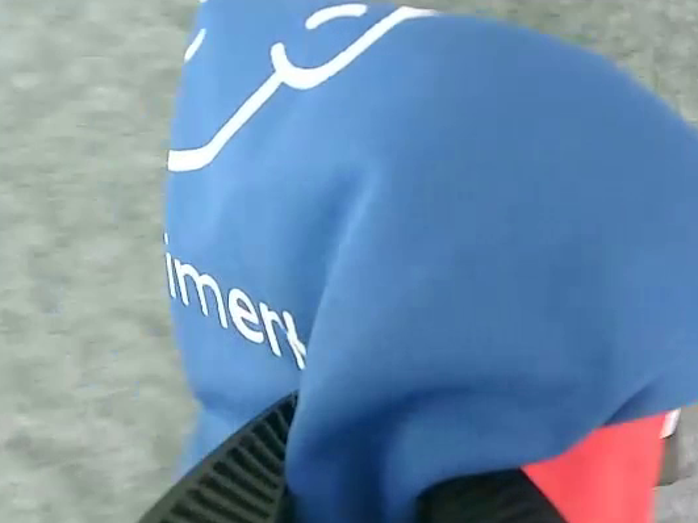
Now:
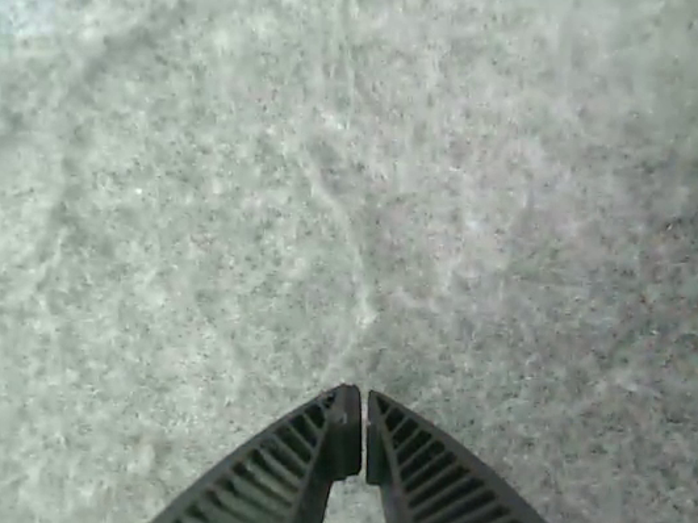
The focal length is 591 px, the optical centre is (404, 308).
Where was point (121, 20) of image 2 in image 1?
out of view
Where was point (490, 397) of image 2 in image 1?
out of view
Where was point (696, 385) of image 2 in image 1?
hidden
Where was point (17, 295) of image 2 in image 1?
out of view
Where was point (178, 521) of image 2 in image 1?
on the gripper
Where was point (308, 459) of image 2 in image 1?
on the gripper
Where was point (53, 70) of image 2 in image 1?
out of view
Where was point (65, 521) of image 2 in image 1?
out of view
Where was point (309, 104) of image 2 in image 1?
out of view
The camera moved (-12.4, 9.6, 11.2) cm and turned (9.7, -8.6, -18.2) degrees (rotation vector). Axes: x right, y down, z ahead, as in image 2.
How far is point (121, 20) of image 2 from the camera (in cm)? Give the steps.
Match in image 1: out of view, so can't triangulate
Depth by eye: about 16.3 cm
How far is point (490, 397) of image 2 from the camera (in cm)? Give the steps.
Match in image 1: out of view, so can't triangulate
Depth by eye: about 14.6 cm
